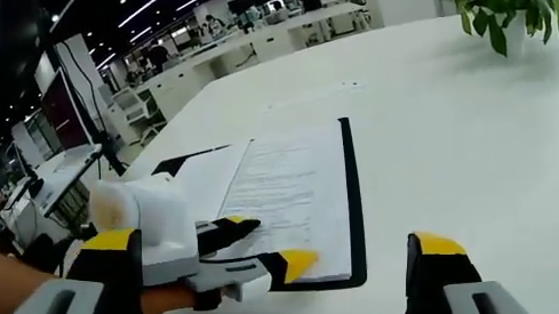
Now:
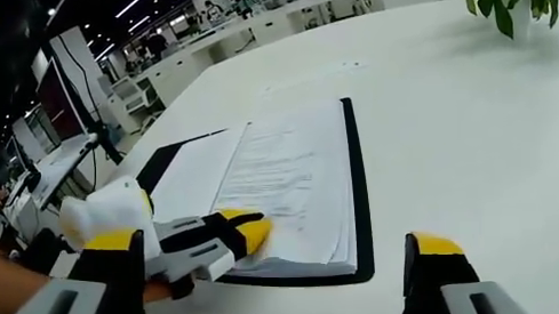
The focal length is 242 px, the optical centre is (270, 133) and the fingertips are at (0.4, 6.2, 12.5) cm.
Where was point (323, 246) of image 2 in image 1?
[323, 257]
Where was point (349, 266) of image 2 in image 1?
[344, 273]
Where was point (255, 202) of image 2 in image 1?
[259, 215]
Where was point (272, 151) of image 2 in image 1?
[274, 167]
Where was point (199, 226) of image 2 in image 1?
[211, 229]
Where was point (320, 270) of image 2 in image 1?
[319, 276]
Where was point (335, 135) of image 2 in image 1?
[333, 153]
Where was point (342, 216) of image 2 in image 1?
[339, 229]
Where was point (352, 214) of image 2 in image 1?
[348, 227]
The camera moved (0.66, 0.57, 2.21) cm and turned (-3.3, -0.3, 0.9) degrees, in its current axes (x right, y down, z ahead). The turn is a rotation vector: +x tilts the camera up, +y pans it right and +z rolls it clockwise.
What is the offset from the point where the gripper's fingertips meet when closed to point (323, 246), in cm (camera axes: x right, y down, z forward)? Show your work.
In image 1: (323, 257)
Lens distortion: too large to triangulate
Depth by eye ≈ 20.3 cm
Right of the camera ≈ 5.0 cm
Down from the camera ≈ 10.5 cm
Offset = (right, down, depth) - fingertips = (5.0, 10.5, 20.3) - (0.4, 6.2, 12.5) = (4.6, 4.3, 7.8) cm
Between the fingers? no
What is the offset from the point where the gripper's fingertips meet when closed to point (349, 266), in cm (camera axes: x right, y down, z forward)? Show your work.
In image 1: (344, 273)
Lens distortion: too large to triangulate
Depth by eye ≈ 17.7 cm
Right of the camera ≈ 6.8 cm
Down from the camera ≈ 11.5 cm
Offset = (right, down, depth) - fingertips = (6.8, 11.5, 17.7) - (0.4, 6.2, 12.5) = (6.4, 5.3, 5.2) cm
Between the fingers? no
